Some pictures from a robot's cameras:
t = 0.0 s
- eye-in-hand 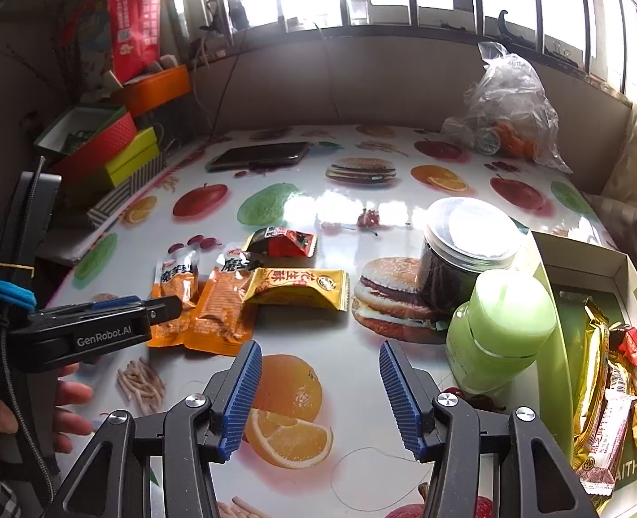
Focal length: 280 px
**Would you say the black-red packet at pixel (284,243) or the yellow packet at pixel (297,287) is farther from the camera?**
The black-red packet.

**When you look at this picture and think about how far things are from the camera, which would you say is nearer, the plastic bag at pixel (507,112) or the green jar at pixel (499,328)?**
The green jar.

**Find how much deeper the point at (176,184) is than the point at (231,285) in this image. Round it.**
About 20 centimetres.

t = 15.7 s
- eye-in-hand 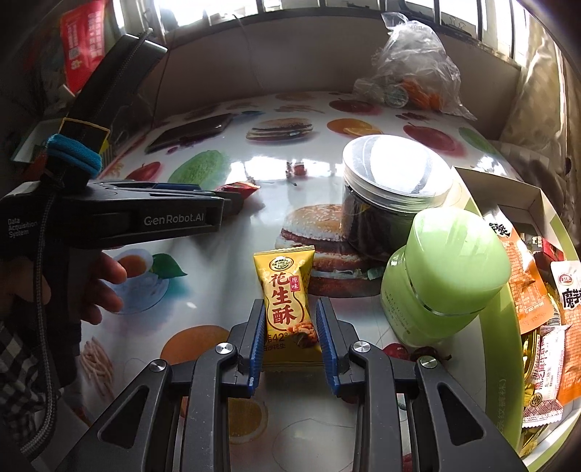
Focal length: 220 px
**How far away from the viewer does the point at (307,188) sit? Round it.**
About 20 centimetres.

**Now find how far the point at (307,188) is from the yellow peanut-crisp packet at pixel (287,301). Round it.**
About 12 centimetres.

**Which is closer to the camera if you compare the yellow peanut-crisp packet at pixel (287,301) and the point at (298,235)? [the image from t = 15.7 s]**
The yellow peanut-crisp packet at pixel (287,301).

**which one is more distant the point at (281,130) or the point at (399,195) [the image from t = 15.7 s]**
The point at (281,130).

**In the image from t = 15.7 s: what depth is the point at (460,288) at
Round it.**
About 6 centimetres.

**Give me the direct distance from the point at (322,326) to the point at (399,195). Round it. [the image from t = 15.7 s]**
About 7 centimetres.

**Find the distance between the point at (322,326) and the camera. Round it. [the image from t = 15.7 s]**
About 9 centimetres.

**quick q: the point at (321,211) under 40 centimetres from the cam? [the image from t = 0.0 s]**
Yes.

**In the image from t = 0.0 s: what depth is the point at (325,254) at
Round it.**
About 24 centimetres.

